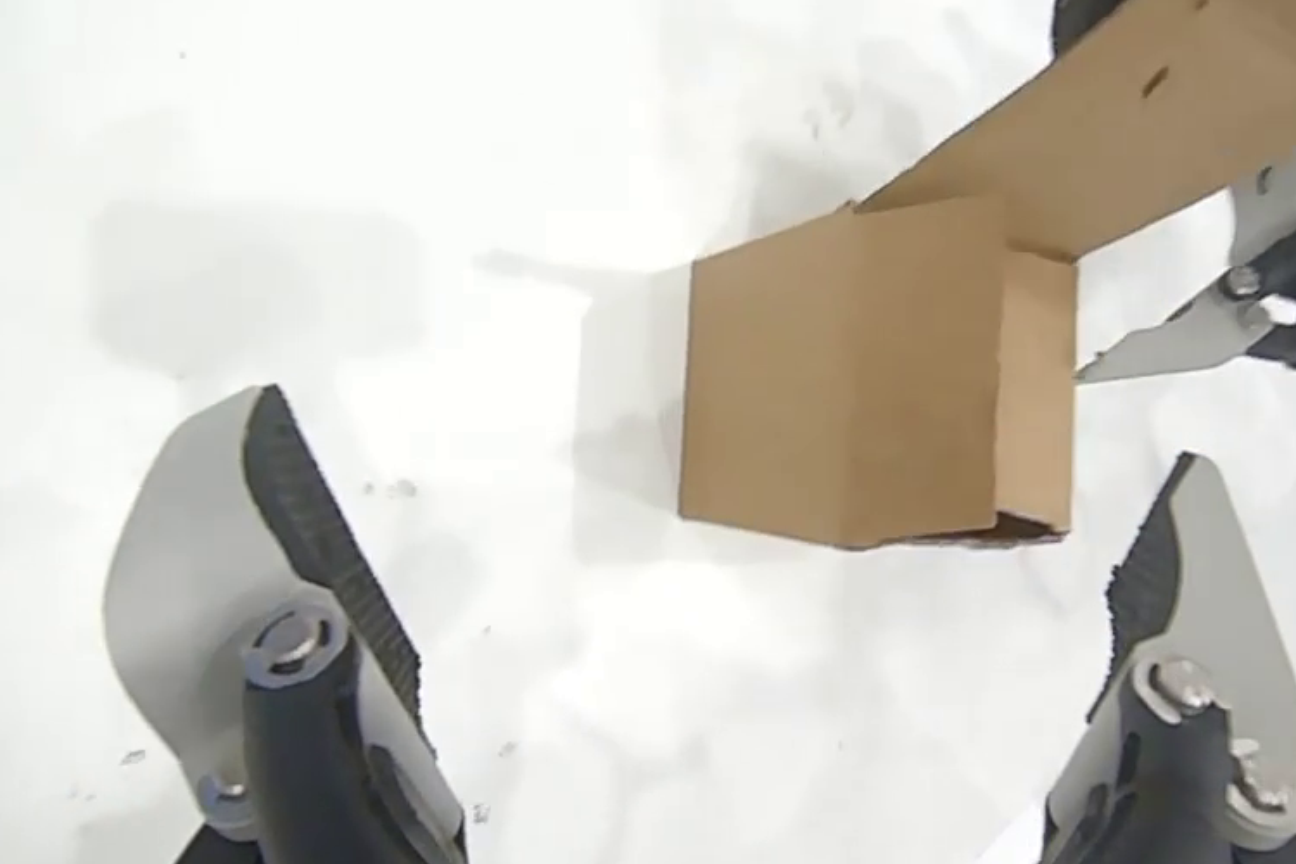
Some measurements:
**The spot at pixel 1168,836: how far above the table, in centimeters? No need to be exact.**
19 centimetres

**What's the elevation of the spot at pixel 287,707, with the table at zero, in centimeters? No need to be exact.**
15 centimetres

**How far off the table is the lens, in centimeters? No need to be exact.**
23 centimetres

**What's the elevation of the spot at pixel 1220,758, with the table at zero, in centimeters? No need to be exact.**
19 centimetres

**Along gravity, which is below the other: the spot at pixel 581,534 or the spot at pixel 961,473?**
the spot at pixel 581,534

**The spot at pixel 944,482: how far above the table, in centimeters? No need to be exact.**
10 centimetres

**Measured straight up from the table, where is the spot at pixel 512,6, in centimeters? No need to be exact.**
0 centimetres

